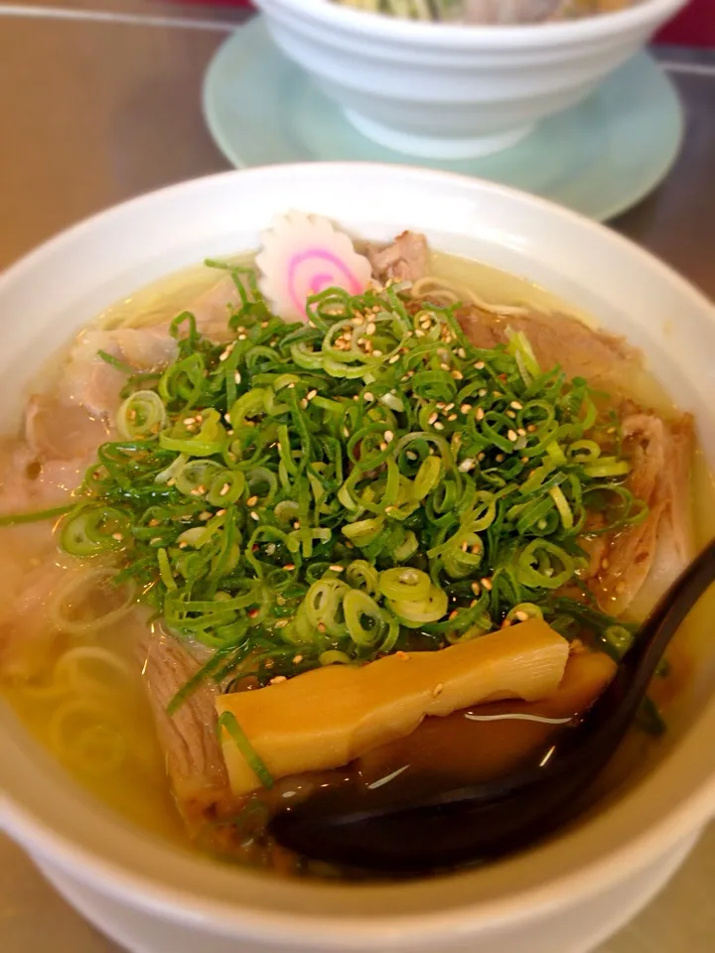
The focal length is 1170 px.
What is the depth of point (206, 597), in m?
0.29
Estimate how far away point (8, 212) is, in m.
0.44
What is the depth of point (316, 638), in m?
0.28
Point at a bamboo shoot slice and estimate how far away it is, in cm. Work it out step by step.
Location: (383, 699)
Edges: (222, 747), (568, 645)
Size in pixels = √((568 − 222)² + (747 − 645)²) = 361 px
Real size ≈ 8.0 cm
Depth = focal length × real size ÷ size in pixels = 1170 × 8.0 ÷ 361 = 25.9 cm
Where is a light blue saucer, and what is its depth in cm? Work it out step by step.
Location: (541, 165)
Edges: (204, 101), (676, 153)
Size in pixels = √((676 − 204)² + (153 − 101)²) = 475 px
Real size ≈ 17.3 cm
Depth = focal length × real size ÷ size in pixels = 1170 × 17.3 ÷ 475 = 42.6 cm
